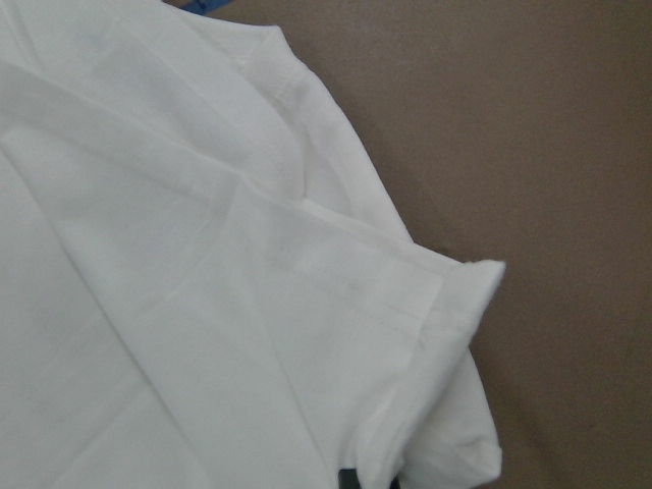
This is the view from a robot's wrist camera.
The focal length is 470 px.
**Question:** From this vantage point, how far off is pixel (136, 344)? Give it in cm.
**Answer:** 21.3 cm.

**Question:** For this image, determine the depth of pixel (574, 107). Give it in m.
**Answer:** 0.210 m.

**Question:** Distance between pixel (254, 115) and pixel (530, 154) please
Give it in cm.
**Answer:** 12.7 cm.

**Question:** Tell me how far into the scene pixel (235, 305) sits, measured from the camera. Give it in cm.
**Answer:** 20.7 cm.

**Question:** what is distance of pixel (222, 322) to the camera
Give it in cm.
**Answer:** 20.7 cm.

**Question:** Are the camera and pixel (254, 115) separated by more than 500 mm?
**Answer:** No.

